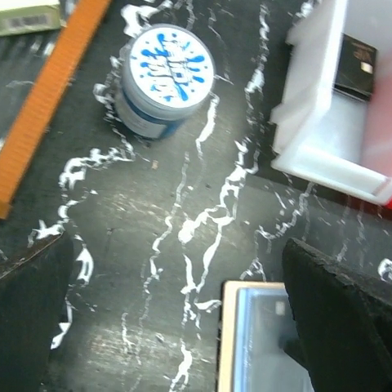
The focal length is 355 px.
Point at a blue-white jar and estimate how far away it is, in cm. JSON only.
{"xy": [163, 73], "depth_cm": 24.1}
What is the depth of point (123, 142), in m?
0.300
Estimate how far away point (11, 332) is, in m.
0.096
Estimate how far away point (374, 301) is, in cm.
7.9
